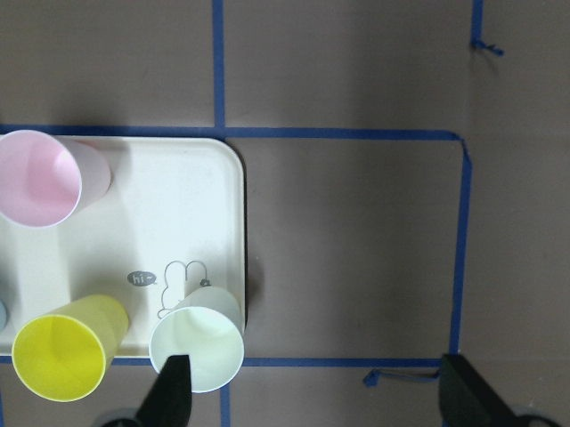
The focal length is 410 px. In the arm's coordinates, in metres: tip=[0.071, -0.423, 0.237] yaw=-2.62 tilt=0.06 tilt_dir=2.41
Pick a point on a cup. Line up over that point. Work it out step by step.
Cup: at (52, 175)
Going straight down, the gripper lands at: (295, 234)
Offset right in the picture ≈ -0.213 m
Offset up in the picture ≈ 0.061 m
Picture right, in the arm's axes = (cos(yaw), sin(yaw)) = (cos(-2.62), sin(-2.62)) = (-0.867, -0.498)
Picture up, in the arm's axes = (-sin(yaw), cos(yaw)) = (0.498, -0.867)
Move = offset right * picture right + offset up * picture up = -0.213 * (-0.867, -0.498) + 0.061 * (0.498, -0.867) = (0.215, 0.053) m
Goal = tip + move = (0.071, -0.423) + (0.215, 0.053) = (0.286, -0.370) m
Distance to move = sqrt(0.215^2 + 0.053^2) = 0.221 m
Lined up already (within 0.02 m)? 0.221 >= 0.02, so no
